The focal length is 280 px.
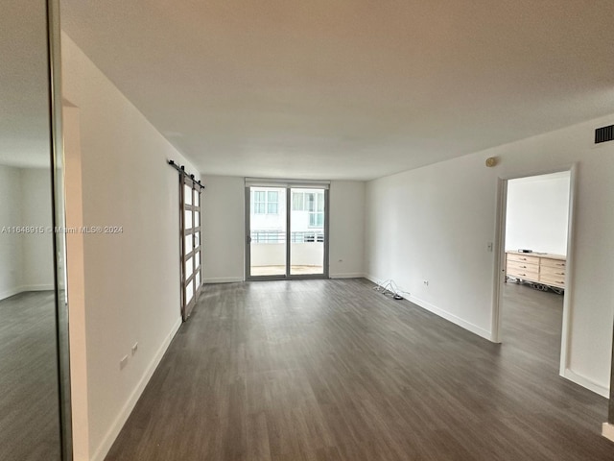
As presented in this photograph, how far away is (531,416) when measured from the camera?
2.21 m

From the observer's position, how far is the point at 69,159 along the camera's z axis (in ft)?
5.02

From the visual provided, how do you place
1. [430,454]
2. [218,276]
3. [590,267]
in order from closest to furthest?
[430,454]
[590,267]
[218,276]

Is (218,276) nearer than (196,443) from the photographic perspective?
No

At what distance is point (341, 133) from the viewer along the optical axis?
295 centimetres

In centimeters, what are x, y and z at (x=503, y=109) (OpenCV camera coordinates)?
(159, -98, 228)

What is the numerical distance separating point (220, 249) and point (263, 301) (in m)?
1.99

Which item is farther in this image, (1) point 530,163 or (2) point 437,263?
(2) point 437,263

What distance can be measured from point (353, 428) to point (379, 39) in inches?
97.9

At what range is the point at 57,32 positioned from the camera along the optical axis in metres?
0.99

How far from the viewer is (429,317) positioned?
4.46 m

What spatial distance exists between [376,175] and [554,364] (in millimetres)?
4243

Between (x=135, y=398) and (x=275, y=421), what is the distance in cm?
117

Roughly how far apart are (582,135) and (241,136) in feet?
11.0

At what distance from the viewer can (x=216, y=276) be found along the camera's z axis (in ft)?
21.3

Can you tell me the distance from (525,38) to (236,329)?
3927 millimetres

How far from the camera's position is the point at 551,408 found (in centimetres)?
231

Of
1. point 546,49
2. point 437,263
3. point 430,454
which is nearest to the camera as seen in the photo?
point 546,49

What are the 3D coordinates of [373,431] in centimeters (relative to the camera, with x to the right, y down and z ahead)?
(48, 145, 203)

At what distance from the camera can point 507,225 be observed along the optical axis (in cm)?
741

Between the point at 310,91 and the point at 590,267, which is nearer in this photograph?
the point at 310,91

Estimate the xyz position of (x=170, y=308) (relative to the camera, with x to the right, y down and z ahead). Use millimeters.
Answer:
(-1681, 961, 3459)

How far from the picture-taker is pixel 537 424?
213 cm
